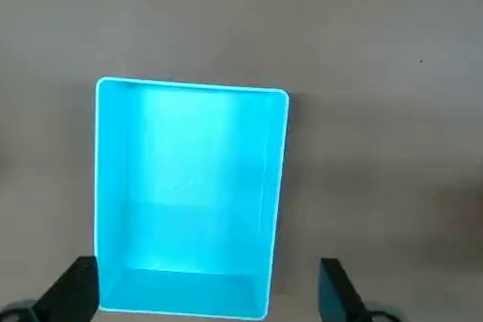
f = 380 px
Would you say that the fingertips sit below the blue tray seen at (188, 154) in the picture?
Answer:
yes
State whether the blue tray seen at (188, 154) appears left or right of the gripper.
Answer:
left
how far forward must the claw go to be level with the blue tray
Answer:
approx. 43.0 centimeters
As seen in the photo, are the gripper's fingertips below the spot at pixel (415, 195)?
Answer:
yes
